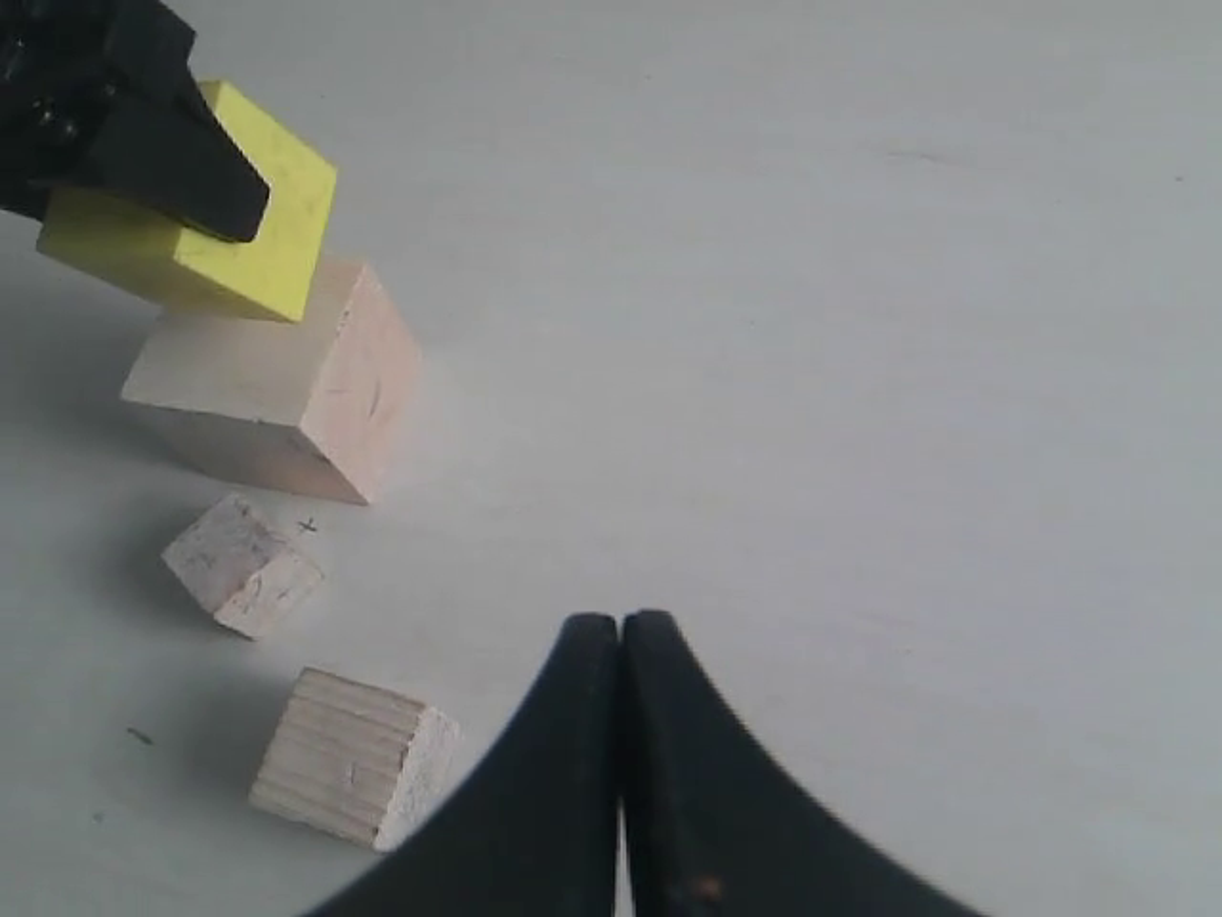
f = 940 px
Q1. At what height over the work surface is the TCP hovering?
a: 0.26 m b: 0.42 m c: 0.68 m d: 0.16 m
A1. a

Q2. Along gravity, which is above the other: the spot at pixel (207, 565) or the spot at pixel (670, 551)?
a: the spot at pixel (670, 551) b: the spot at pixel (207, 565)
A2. b

